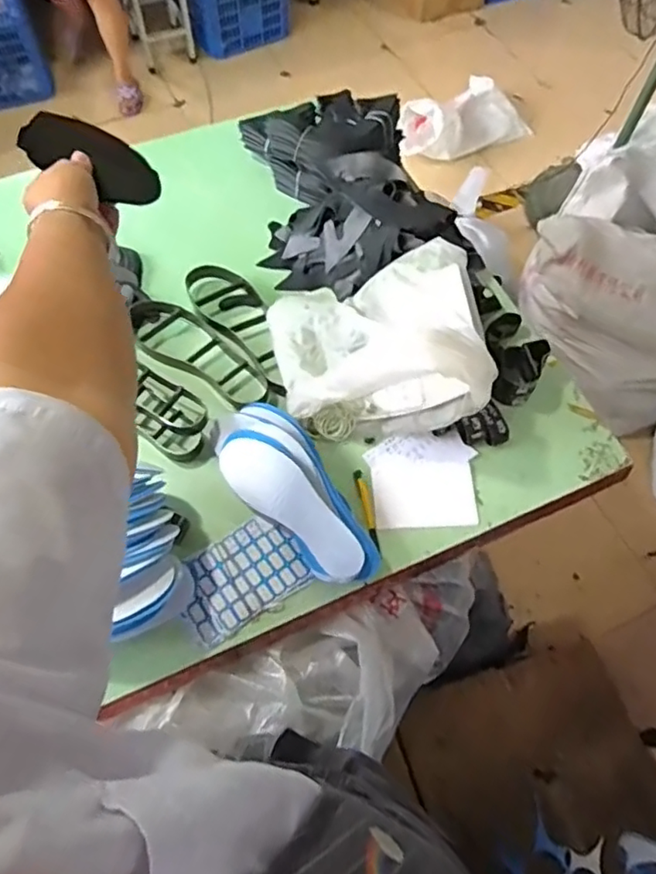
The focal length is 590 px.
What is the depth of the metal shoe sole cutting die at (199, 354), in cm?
102.2
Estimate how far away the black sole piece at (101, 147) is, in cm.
55.5
